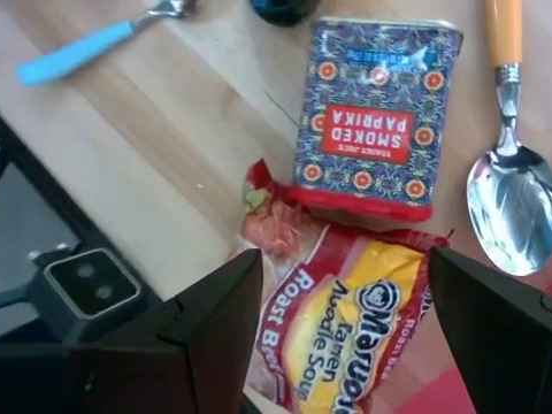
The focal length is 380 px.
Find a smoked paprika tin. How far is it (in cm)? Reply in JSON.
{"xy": [377, 109], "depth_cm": 15.9}
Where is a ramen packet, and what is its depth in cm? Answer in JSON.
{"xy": [347, 305], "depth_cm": 17.8}
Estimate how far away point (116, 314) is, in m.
0.229
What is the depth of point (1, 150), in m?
0.287
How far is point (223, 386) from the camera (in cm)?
7.6
